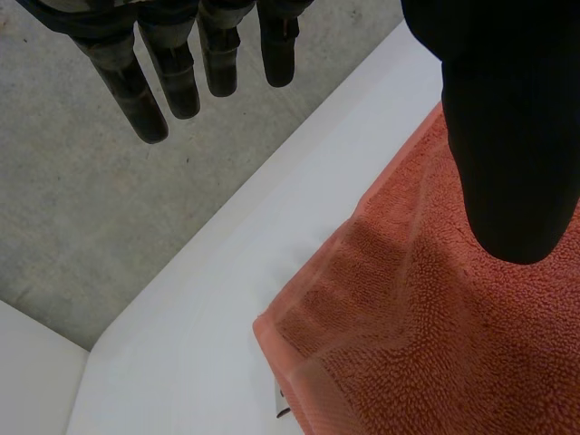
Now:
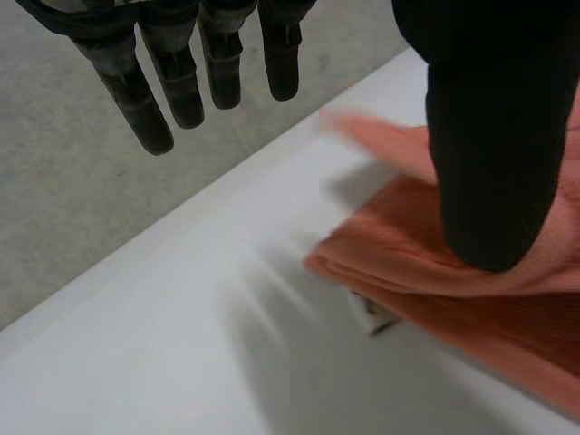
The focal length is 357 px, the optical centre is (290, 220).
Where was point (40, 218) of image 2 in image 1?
[127, 214]
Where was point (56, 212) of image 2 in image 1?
[139, 205]
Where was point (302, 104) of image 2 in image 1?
[341, 63]
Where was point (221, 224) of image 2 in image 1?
[307, 179]
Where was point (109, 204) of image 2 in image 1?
[183, 190]
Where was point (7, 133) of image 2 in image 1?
[87, 139]
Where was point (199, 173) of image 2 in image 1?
[259, 147]
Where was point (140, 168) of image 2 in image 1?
[205, 151]
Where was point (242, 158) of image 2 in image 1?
[295, 125]
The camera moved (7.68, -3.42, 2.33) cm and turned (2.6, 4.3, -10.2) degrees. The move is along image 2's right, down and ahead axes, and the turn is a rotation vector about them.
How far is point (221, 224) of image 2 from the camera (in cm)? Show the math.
In image 1: (307, 179)
Lens distortion: small
Without the rotation = (307, 179) rotated by (-2.6, -4.3, 10.2) degrees = (286, 197)
Disparity in x = 286 − 221 = 65 px
Pixels from centre = 286 − 290 = -4 px
Depth = (focal length × move right − pixels from centre × move ahead) / disparity = (357 × 7.68 − (-4) × 2.33) / 65 = (2741.76 − (-9.32)) / 65 = 2751.08 / 65 = 42.3 cm
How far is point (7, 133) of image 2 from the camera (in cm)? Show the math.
In image 1: (87, 139)
Lens distortion: small
Without the rotation = (87, 139) rotated by (-2.6, -4.3, 10.2) degrees = (70, 114)
Disparity in x = 70 − 7 = 63 px
Pixels from centre = 70 − 290 = -220 px
Depth = (focal length × move right − pixels from centre × move ahead) / disparity = (357 × 7.68 − (-220) × 2.33) / 63 = (2741.76 − (-512.6)) / 63 = 3254.36 / 63 = 51.7 cm
